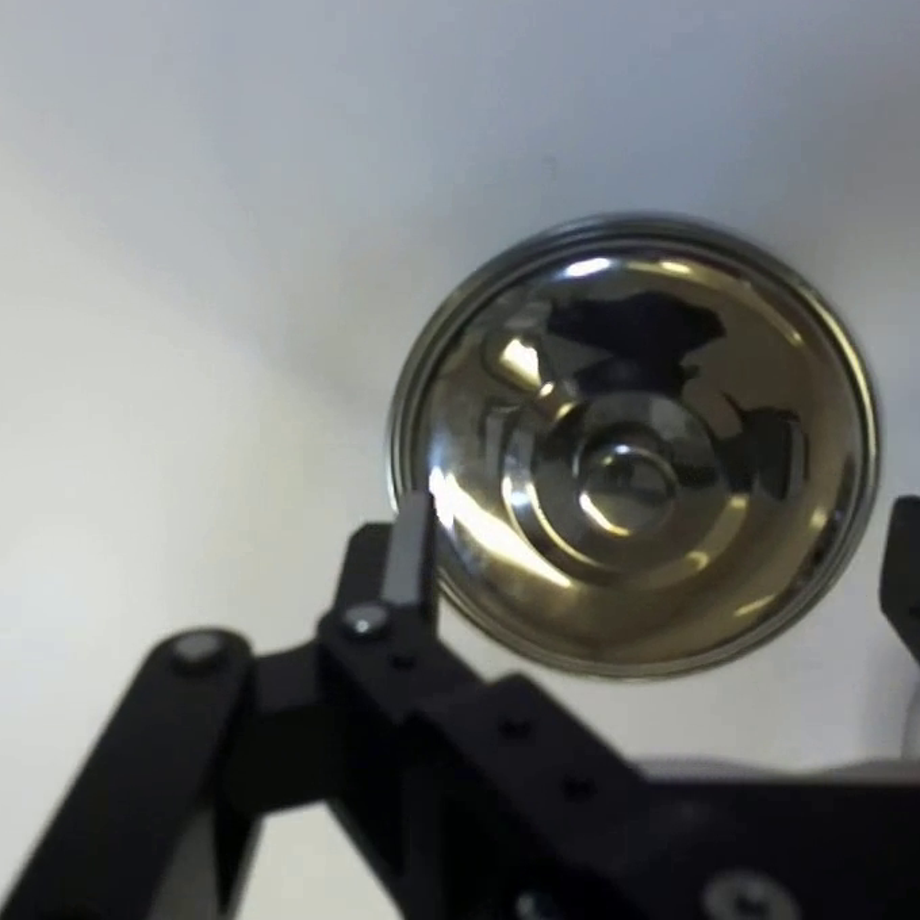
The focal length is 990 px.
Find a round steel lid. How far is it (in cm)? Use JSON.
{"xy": [635, 414], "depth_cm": 18.9}
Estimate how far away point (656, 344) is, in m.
0.185
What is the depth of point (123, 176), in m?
0.191
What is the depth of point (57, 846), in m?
0.086
